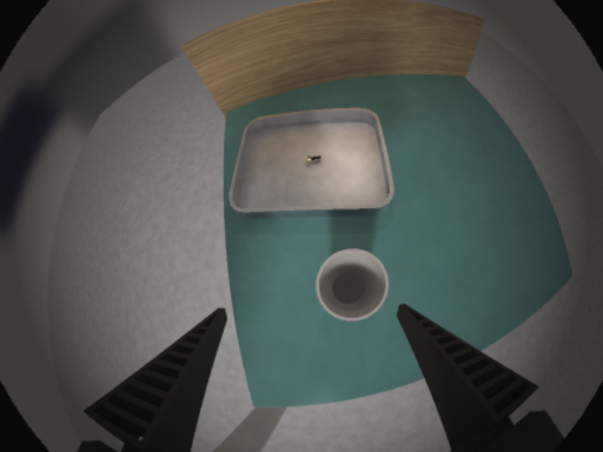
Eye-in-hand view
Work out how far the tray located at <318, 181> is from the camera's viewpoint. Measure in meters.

0.377 m.

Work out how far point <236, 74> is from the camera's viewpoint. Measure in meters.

0.409 m.

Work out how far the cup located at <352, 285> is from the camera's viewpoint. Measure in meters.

0.307 m.

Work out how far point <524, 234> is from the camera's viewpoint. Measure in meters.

0.264 m.

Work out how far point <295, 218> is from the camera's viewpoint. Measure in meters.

0.365 m.

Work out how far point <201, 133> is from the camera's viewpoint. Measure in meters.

1.485 m.

